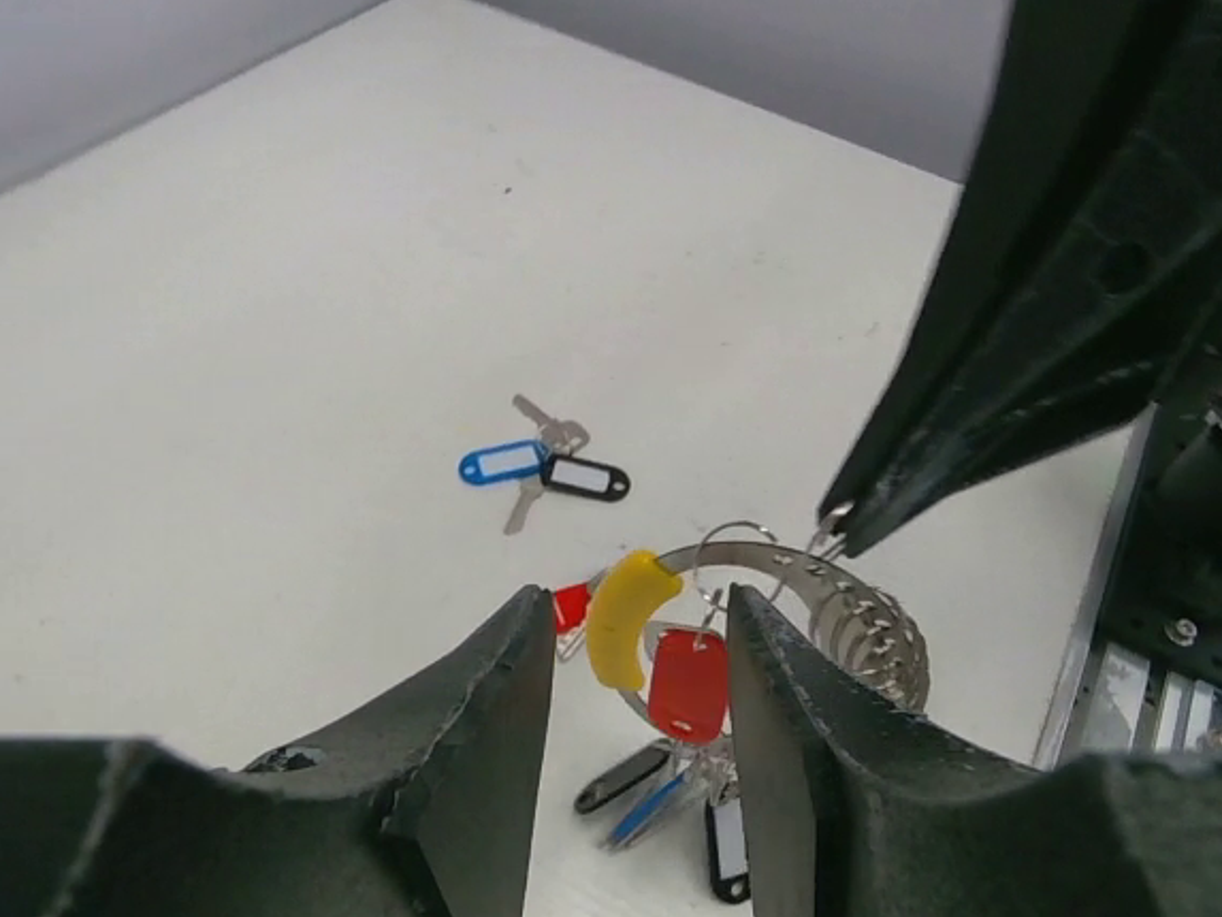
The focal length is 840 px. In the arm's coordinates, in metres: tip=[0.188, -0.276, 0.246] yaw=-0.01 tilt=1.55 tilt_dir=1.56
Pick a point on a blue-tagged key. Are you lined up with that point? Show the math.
Blue-tagged key: at (497, 465)
Spot straight below the gripper: (599, 904)
Offset right in the image ≈ -0.063 m
Offset up in the image ≈ 0.211 m
Image right, in the arm's axes = (cos(yaw), sin(yaw)) = (cos(-0.01), sin(-0.01)) = (1.000, -0.010)
Image up, in the arm's axes = (-sin(yaw), cos(yaw)) = (0.010, 1.000)
Move = offset right × image right + offset up × image up = -0.063 × (1.000, -0.010) + 0.211 × (0.010, 1.000) = (-0.061, 0.212) m
Target = tip + move = (0.188, -0.276) + (-0.061, 0.212) = (0.127, -0.064) m
Length of the move = √((-0.061)² + 0.212²) = 0.221 m
Lined up (within 0.02 m)? 0.221 ≥ 0.02, so no
